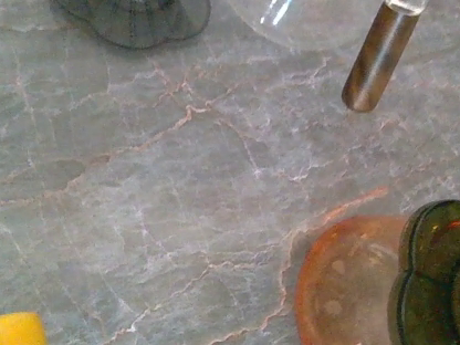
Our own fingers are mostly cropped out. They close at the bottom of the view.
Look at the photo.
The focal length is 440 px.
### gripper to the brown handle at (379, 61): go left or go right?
right

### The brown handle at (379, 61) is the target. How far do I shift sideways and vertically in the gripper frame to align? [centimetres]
Go 6.5 cm right and 2.5 cm up.

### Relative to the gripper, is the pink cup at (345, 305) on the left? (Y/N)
N.

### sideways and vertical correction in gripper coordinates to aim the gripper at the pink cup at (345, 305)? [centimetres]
It's 5.1 cm right and 10.3 cm down in the gripper's frame.

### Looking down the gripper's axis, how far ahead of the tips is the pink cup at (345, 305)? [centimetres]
The pink cup at (345, 305) is 12.1 cm ahead.

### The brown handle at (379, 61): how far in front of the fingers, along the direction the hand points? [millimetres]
About 168 mm.

